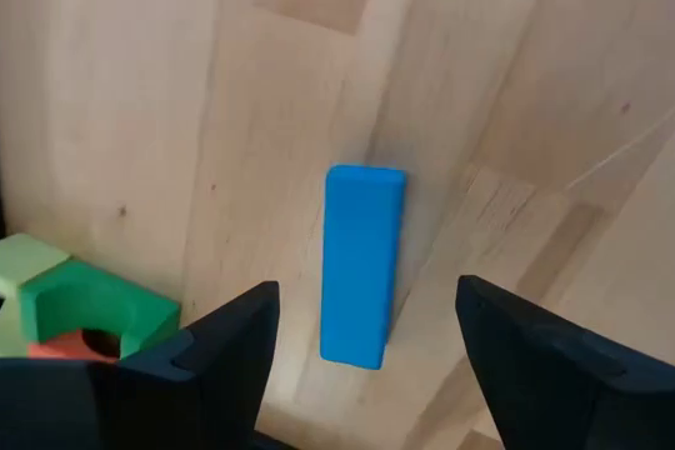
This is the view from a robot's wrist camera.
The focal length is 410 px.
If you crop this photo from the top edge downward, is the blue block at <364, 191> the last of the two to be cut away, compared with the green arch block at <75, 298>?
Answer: no
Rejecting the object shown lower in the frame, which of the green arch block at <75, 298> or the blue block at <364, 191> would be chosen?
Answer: the blue block
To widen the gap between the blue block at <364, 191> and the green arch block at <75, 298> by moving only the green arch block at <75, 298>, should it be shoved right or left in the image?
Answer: left
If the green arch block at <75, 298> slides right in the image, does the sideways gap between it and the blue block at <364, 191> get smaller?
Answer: yes
